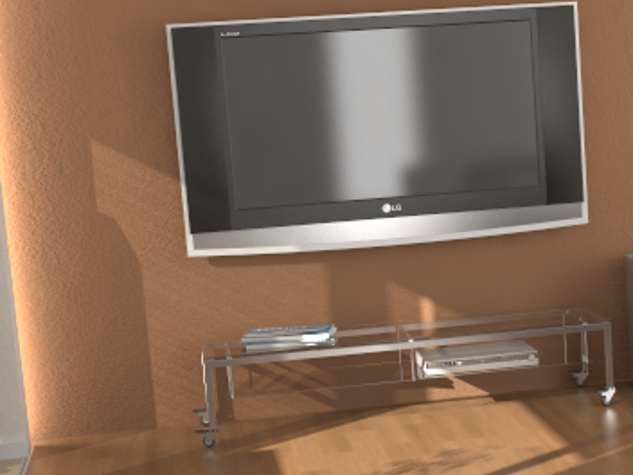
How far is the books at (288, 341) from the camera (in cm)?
609.7
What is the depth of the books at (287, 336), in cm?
609.5
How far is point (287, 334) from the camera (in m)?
6.085
